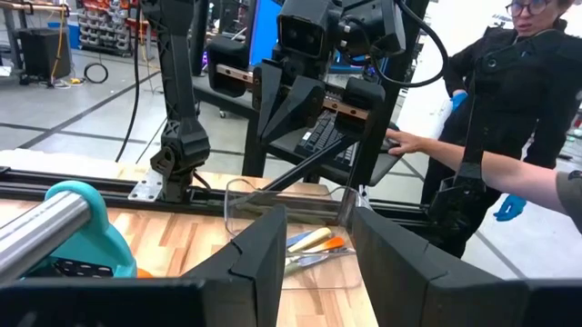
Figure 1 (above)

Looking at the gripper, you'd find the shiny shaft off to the left in this shot.
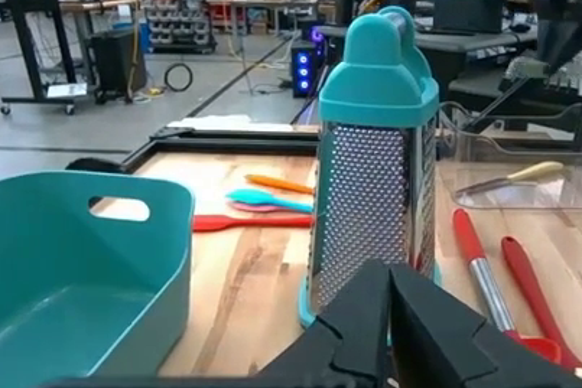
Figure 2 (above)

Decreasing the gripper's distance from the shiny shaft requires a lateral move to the right.
